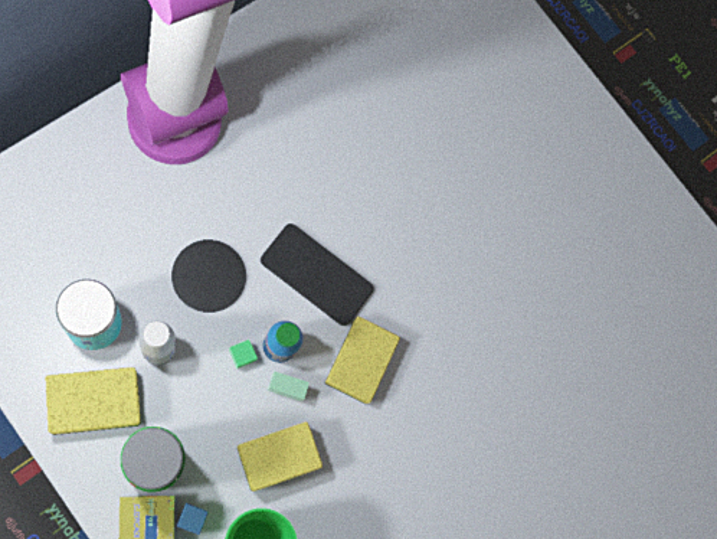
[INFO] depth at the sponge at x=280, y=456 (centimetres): 117
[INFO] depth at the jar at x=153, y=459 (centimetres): 104
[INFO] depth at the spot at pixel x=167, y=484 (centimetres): 105
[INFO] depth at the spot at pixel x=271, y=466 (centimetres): 116
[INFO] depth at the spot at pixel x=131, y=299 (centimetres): 122
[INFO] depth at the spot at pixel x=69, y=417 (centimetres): 113
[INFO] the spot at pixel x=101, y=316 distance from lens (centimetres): 110
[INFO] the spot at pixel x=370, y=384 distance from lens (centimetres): 123
